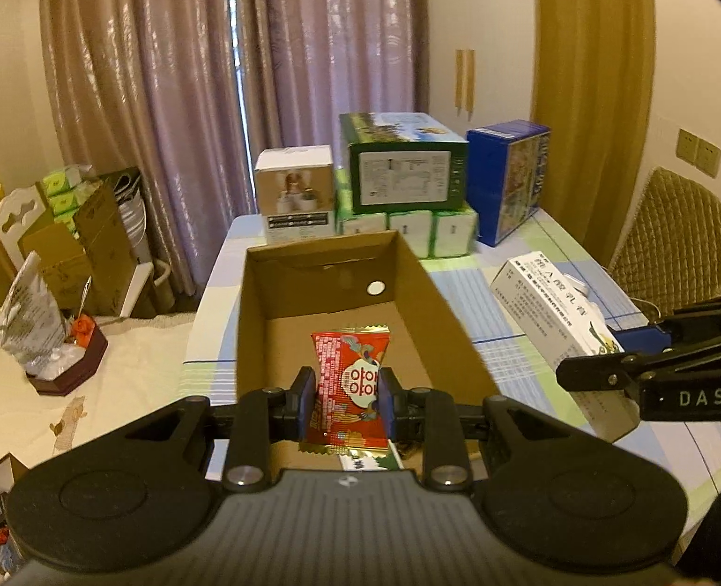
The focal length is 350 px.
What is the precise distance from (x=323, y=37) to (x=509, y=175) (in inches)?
43.64

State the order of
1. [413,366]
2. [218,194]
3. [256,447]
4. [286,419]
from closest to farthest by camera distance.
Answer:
[256,447] → [286,419] → [413,366] → [218,194]

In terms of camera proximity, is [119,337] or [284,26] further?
[284,26]

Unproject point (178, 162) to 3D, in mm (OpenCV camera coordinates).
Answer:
(-847, -611, 1393)

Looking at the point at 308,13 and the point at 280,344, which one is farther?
the point at 308,13

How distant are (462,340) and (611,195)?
1.002 metres

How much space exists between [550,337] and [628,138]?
3.546ft

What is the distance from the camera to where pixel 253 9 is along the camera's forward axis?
1036 mm

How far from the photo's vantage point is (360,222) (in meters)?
0.595

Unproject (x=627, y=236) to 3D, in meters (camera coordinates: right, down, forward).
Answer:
(0.894, -0.186, 0.906)

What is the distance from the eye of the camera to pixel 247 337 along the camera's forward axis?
0.361m

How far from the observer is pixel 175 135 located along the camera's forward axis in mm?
1320

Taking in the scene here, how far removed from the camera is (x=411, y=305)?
476mm

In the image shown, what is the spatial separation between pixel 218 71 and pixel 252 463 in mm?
1608

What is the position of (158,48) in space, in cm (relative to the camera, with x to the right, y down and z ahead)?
(-86.4, -105.6, 104.1)

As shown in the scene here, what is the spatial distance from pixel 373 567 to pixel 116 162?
1.913 m

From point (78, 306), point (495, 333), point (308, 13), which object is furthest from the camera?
point (308, 13)

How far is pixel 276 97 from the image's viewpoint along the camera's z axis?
1318 millimetres

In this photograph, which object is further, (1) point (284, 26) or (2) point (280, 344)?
(1) point (284, 26)

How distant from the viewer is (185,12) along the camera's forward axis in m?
0.985

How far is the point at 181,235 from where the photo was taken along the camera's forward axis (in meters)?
1.609

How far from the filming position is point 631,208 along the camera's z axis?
2.983ft

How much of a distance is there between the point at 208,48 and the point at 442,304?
4.813ft
